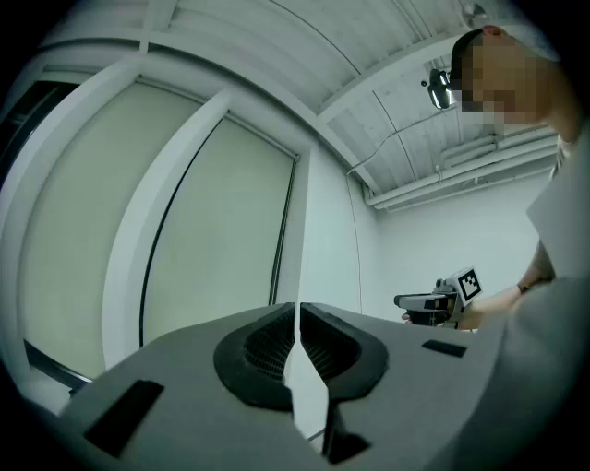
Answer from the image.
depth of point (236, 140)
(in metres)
0.99
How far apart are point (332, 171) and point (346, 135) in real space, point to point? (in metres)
0.45
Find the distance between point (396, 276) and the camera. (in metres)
1.57
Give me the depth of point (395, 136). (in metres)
1.20
